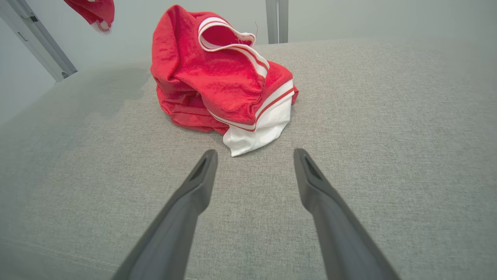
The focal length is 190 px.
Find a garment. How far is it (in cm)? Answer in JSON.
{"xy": [226, 90], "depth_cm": 19.9}
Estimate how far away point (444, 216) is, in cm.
16.6
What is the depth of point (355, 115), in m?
0.25
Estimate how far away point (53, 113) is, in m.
0.36
